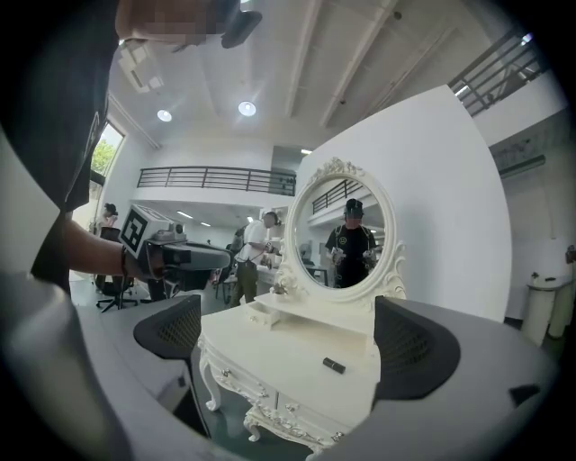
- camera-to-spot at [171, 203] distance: 338cm.
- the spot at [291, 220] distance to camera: 78cm.
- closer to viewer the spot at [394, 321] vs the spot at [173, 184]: The spot at [394, 321].
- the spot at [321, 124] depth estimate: 391cm.
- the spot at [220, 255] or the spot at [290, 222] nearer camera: The spot at [220, 255].
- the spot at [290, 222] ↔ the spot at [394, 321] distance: 72cm.
